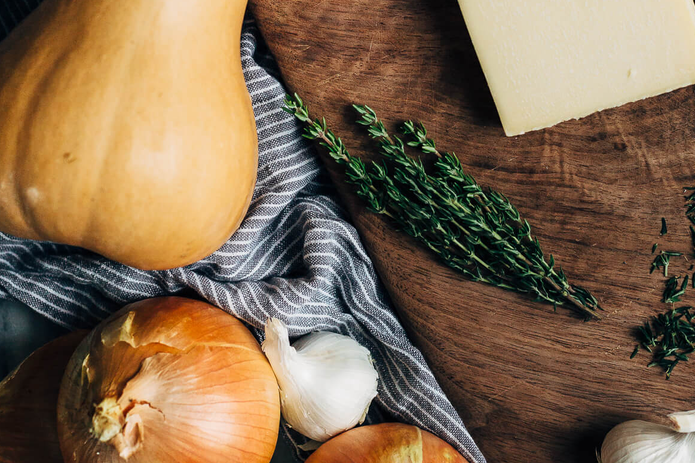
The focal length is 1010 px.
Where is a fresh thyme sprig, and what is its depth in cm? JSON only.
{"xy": [445, 208], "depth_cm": 41.7}
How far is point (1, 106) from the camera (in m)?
0.36
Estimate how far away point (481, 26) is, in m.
0.41
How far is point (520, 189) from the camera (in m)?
0.43
